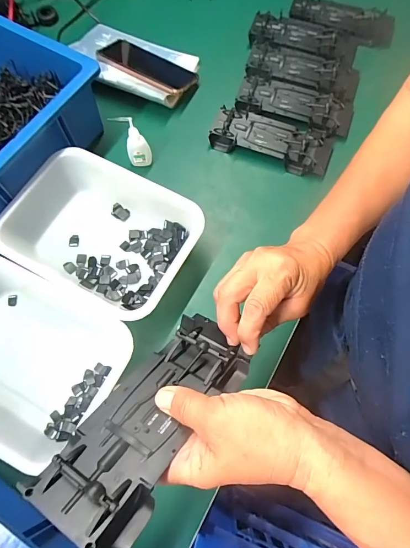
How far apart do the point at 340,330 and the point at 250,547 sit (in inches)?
11.90

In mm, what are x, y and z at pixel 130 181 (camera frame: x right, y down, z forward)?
(-106, -131, 508)

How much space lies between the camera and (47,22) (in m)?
0.714

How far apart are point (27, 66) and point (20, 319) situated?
0.408m

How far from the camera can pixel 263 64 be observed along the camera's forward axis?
634mm

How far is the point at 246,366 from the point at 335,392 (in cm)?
12.1

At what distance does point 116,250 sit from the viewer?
1.718 feet

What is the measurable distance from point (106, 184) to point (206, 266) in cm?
19.3

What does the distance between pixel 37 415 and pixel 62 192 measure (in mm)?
320

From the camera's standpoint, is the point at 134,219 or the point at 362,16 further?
the point at 362,16

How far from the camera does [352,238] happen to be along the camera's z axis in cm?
32.3

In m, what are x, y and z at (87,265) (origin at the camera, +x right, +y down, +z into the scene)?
(-0.171, -0.011, 0.515)

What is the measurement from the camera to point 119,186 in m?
0.524

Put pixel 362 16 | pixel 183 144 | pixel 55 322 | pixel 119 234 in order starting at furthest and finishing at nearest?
1. pixel 362 16
2. pixel 183 144
3. pixel 119 234
4. pixel 55 322

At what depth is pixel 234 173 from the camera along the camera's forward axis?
22.67 inches

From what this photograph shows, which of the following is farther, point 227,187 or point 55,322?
point 227,187

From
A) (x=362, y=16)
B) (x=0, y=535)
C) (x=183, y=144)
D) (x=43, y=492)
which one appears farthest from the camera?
(x=362, y=16)

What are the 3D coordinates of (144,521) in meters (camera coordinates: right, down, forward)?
(-0.038, 0.155, 0.208)

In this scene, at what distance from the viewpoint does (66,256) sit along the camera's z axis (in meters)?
0.519

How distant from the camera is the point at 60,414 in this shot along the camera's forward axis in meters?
0.435

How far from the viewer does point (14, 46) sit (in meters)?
0.568

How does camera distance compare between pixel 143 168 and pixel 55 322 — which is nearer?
pixel 55 322

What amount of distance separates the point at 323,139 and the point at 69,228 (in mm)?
433
